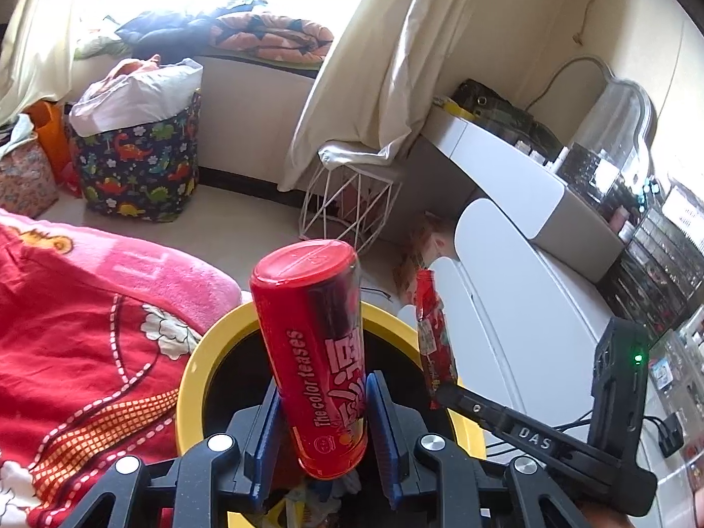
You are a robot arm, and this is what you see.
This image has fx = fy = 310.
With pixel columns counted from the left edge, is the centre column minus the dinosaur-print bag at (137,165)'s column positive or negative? positive
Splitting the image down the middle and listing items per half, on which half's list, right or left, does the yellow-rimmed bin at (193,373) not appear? right
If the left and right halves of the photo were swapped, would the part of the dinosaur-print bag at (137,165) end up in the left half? no
